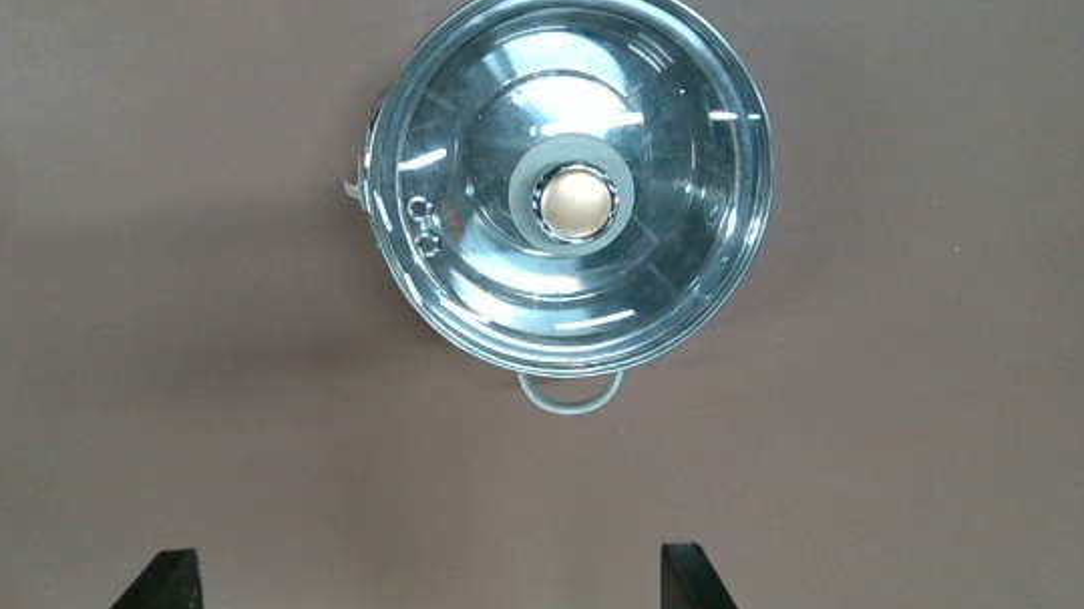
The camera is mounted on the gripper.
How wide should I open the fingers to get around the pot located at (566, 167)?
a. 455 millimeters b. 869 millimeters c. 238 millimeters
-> c
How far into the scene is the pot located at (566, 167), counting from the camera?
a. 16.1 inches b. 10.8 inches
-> a
